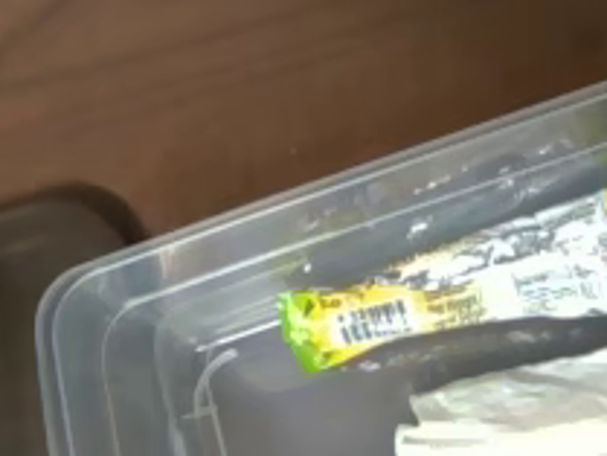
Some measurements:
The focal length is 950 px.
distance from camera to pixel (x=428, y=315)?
34.6 cm
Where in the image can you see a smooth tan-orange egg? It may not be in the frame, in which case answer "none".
none
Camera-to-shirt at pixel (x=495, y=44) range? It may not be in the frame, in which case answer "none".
none
